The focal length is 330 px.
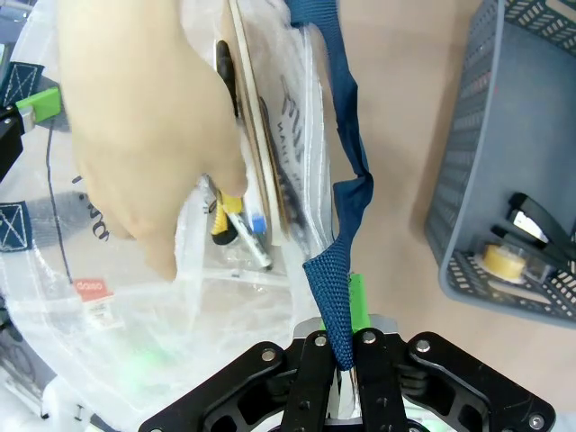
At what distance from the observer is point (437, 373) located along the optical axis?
8.5 cm

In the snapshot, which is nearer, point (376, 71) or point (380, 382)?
point (380, 382)

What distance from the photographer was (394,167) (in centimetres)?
32.5

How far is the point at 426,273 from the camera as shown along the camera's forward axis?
338 mm

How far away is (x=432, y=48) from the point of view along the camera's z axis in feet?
0.961

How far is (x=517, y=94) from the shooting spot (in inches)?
10.84

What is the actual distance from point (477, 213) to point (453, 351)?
268mm

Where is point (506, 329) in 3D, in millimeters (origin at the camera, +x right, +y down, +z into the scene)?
(276, 128, 327)

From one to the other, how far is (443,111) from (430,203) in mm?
100

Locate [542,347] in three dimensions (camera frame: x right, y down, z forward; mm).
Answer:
(347, 163, 319)

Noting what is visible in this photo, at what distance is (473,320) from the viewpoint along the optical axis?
33.4 cm

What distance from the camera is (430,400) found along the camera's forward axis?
0.091 meters

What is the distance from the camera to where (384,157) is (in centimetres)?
32.5

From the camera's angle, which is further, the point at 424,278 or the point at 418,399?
the point at 424,278

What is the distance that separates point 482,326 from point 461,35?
1.106ft

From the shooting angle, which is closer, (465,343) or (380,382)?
(380,382)

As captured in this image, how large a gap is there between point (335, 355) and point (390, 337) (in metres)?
0.022
